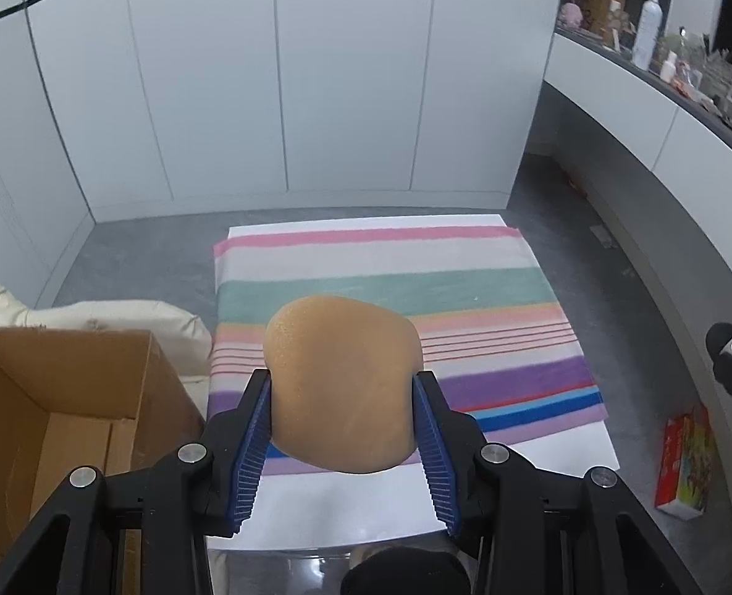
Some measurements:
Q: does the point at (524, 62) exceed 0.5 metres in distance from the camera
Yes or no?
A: Yes.
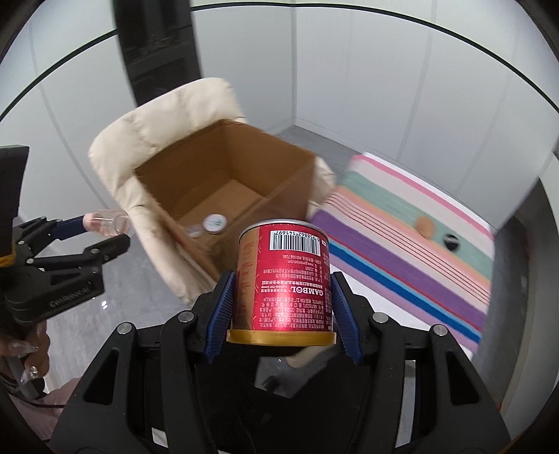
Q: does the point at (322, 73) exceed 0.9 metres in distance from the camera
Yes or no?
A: Yes.
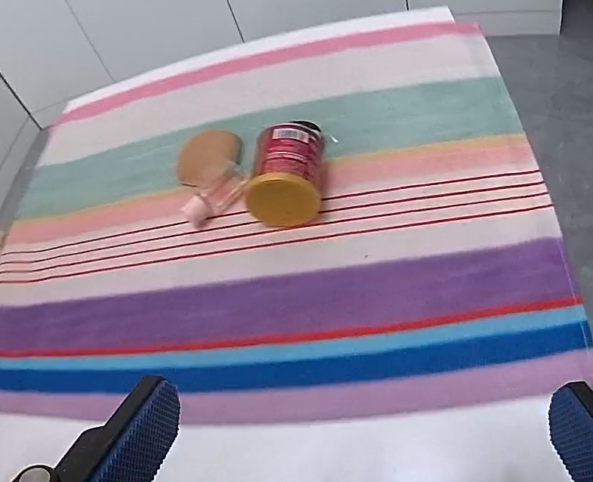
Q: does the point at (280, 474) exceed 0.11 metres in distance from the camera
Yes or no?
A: Yes.
